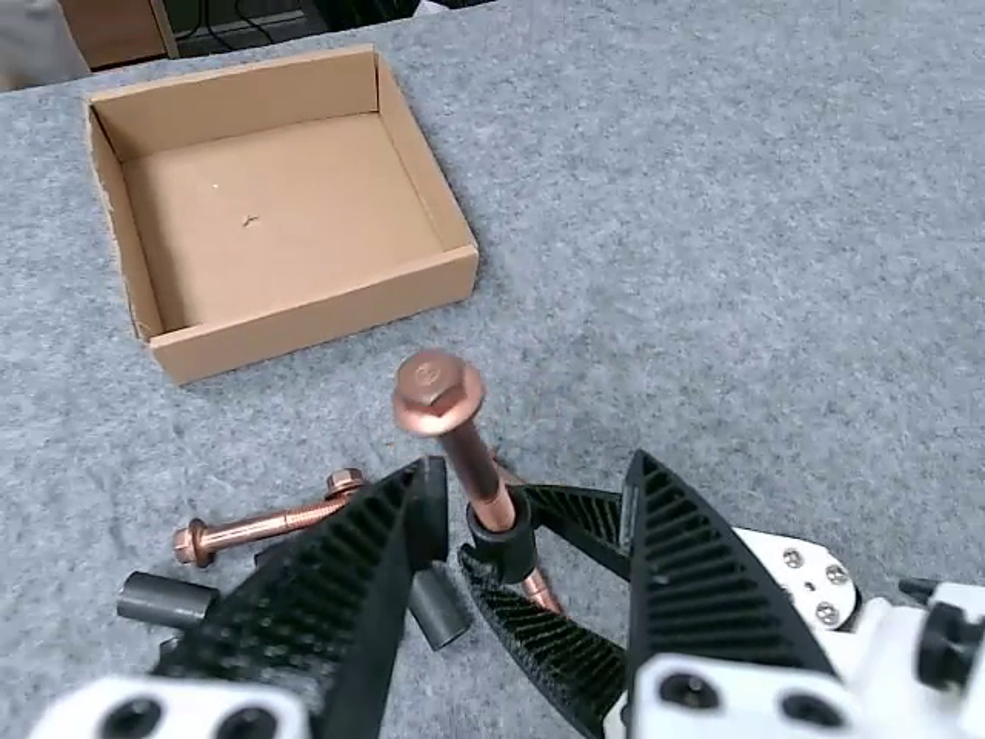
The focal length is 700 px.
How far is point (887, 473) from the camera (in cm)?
34.1
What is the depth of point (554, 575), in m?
0.310
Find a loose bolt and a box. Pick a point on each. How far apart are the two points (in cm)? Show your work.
Loose bolt: pixel (254, 531), depth ≈ 30.6 cm
Box: pixel (310, 316), depth ≈ 33.2 cm
Offset in the image plane ≈ 9.7 cm
Depth offset = 33.2 - 30.6 = 2.6 cm
Straight-line distance = √(offset in the image plane² + depth offset²) = √(9.7² + 2.6²) = 10.0 cm
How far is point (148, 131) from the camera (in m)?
0.389
